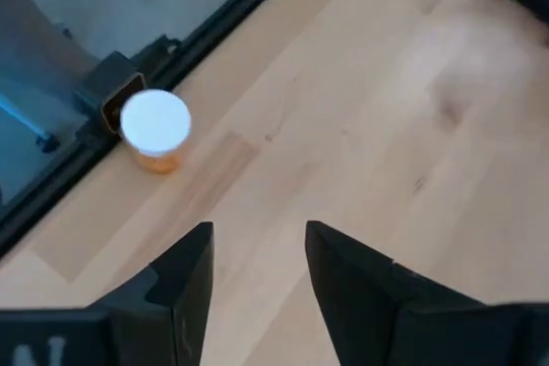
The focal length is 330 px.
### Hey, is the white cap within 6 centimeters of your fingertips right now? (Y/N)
N

